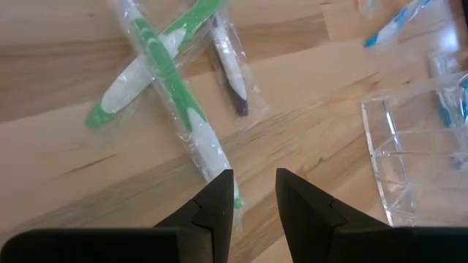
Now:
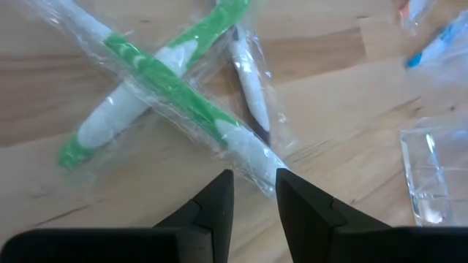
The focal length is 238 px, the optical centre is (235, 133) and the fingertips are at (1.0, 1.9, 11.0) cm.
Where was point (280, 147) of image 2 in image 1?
[256, 113]
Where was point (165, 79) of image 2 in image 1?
[163, 60]
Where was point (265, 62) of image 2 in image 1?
[240, 44]
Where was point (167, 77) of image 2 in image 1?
[165, 58]
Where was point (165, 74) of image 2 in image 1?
[164, 56]
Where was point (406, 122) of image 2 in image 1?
[366, 94]
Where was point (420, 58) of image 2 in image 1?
[377, 38]
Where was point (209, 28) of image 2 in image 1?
[194, 17]
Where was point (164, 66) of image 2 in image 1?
[164, 48]
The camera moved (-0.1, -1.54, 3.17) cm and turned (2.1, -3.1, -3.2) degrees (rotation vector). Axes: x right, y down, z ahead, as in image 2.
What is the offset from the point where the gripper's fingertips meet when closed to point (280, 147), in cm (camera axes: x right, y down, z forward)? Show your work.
Same point in image 1: (256, 113)
Lens distortion: small
Without the rotation = (256, 113) rotated by (-2.1, 3.1, 3.2) degrees = (270, 123)
Parallax in y = 123 − 147 = -24 px
Pixels from centre = 123 − 133 = -10 px
Depth = (focal length × move down − pixels from centre × move ahead) ÷ parallax = (238 × (-1.54) − (-10) × 3.17) ÷ (-24) = (-366.52 − (-31.7)) ÷ (-24) = -334.82 ÷ (-24) = 14.0 cm
Right of the camera = (x − centre x) × depth ÷ focal length = (280 − 235) × 14.0 ÷ 238 = 2.6 cm
Down from the camera = (y − centre y) × depth ÷ focal length = (147 − 133) × 14.0 ÷ 238 = 0.8 cm
Offset = (right, down, depth) − fingertips = (2.6, 0.8, 14.0) − (1.0, 1.9, 11.0) = (1.6, -1.1, 3.0) cm
Between the fingers? no
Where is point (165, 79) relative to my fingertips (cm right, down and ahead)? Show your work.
Same point in image 1: (163, 60)
Lens distortion: small, but the parallax is too slight for a reliable depth
Depth ≈ 10.4 cm
Right of the camera = (x − centre x) × depth ÷ focal length = (165 − 235) × 10.4 ÷ 238 = -3.1 cm
Down from the camera = (y − centre y) × depth ÷ focal length = (79 − 133) × 10.4 ÷ 238 = -2.4 cm
Offset = (right, down, depth) − fingertips = (-3.1, -2.4, 10.4) − (1.0, 1.9, 11.0) = (-4.1, -4.3, -0.6) cm
Between the fingers? no
